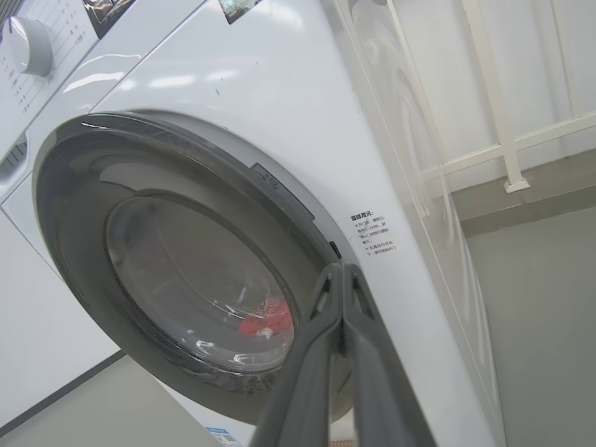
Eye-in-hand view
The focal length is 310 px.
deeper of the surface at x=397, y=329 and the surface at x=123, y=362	The surface at x=123, y=362.
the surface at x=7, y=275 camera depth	159.5 cm.
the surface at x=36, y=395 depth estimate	169.9 cm.
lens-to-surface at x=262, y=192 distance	25.6 cm.
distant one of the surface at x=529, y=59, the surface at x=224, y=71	The surface at x=529, y=59.
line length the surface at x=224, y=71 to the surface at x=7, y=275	195.5 cm.
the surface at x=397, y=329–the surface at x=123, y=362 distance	185.8 cm.
